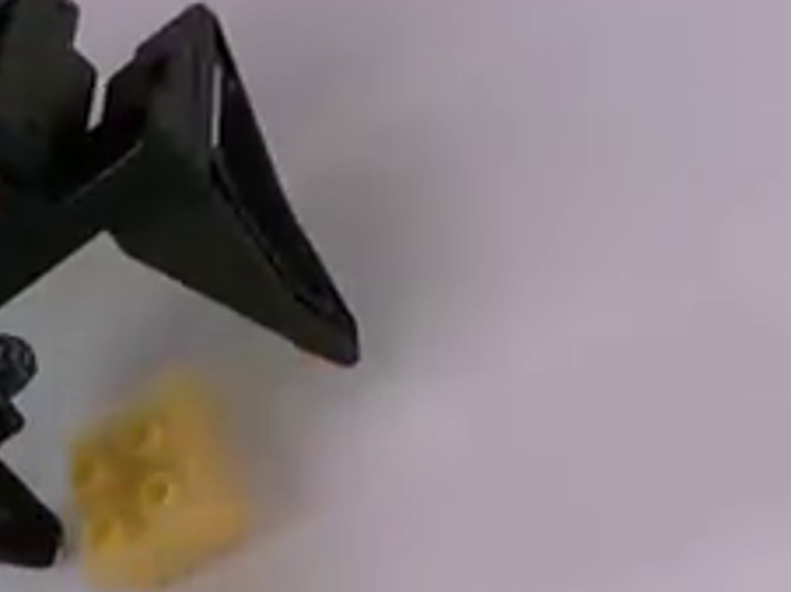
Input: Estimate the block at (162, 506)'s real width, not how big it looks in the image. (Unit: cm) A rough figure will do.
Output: 4 centimeters.
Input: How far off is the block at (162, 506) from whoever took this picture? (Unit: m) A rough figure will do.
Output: 0.32 meters.
